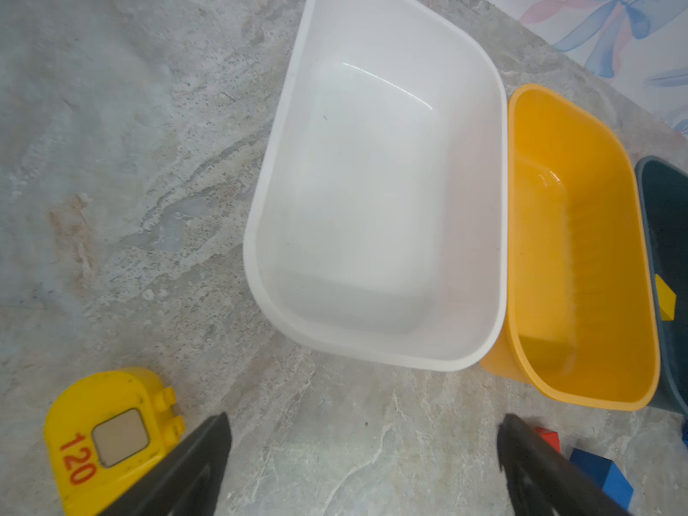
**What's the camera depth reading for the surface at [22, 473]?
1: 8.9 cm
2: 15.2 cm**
2

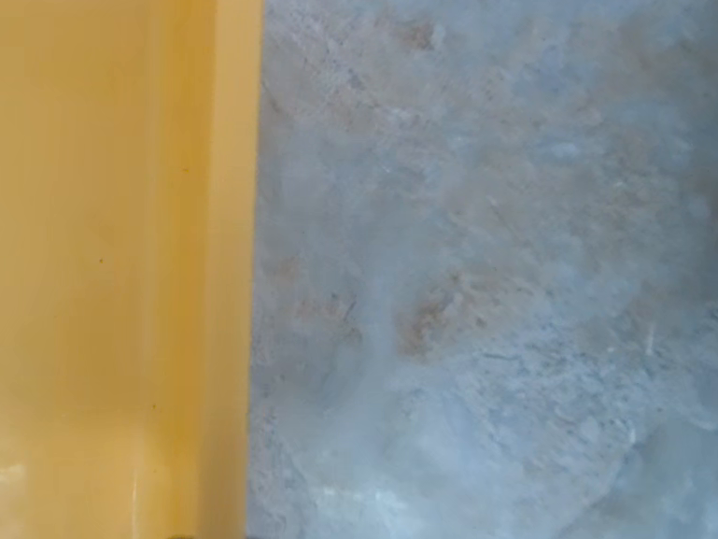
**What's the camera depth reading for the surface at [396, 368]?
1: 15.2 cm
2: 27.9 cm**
1

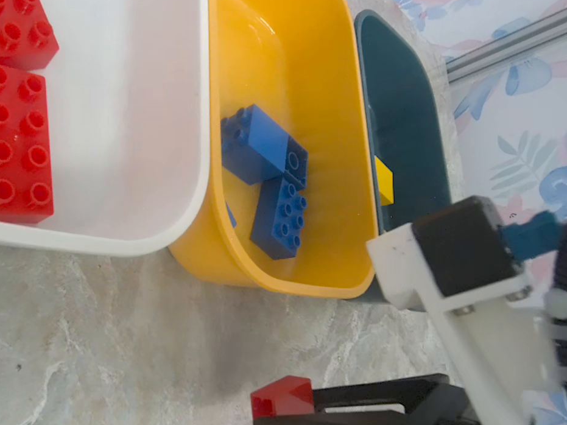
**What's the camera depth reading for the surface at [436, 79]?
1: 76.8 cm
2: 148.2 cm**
1

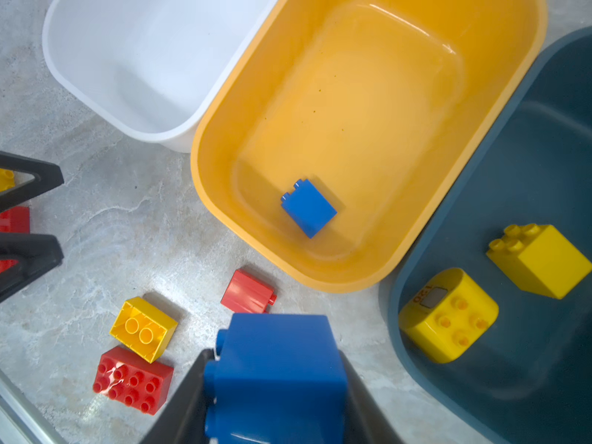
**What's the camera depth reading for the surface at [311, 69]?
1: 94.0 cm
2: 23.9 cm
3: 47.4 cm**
2

